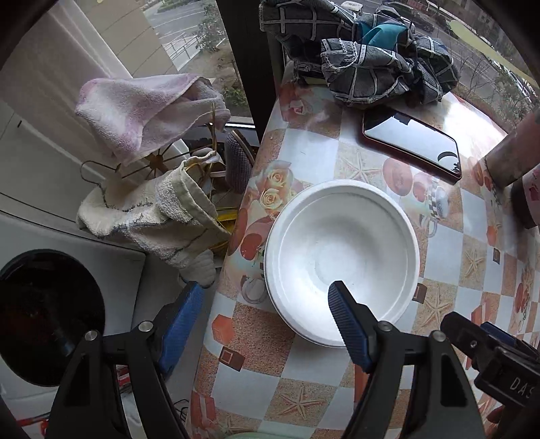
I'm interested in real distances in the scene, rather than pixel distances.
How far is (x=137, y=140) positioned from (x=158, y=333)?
0.272 metres

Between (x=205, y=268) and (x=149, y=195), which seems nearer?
(x=149, y=195)

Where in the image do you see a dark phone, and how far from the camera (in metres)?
(413, 147), 0.191 metres

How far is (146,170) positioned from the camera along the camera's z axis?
0.353 meters

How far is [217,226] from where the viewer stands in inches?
12.64

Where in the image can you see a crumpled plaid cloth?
[364, 57]

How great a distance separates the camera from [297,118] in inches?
8.73

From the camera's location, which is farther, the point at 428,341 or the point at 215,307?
the point at 215,307

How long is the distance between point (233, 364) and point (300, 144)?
0.240m

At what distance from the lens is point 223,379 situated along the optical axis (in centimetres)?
16.9

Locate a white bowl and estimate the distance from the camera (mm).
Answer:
(341,258), 184 mm

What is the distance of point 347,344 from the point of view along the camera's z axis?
7.9 centimetres

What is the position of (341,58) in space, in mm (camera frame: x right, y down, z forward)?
(76, -171, 145)

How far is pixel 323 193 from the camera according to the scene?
6.16 inches

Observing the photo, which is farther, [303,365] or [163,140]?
[163,140]

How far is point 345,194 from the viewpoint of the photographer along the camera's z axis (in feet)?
0.521

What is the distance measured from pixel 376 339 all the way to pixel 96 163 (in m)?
0.525

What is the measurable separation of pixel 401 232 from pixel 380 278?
50 millimetres

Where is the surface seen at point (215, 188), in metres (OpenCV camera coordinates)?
(-0.170, -0.140, 0.684)

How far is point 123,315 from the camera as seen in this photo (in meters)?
0.645
